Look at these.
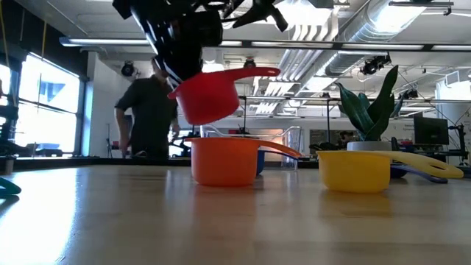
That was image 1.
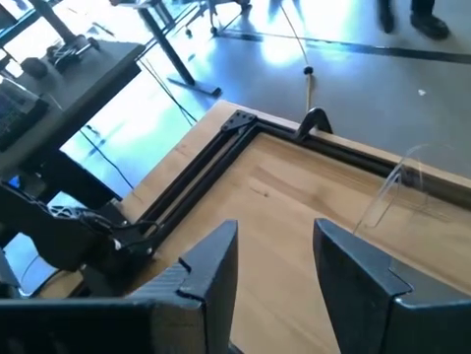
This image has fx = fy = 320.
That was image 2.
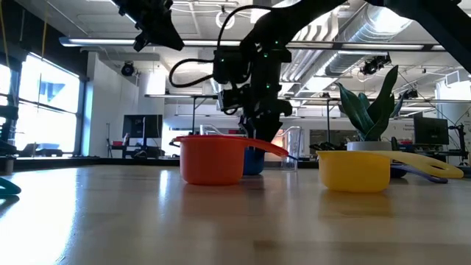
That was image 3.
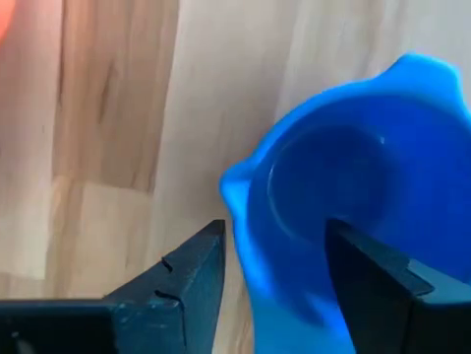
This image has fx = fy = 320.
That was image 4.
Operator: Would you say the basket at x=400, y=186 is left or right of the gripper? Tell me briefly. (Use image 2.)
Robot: Looks like right.
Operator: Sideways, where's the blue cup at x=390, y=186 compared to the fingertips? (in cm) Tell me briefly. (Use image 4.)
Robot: Something like 4.6cm to the right.
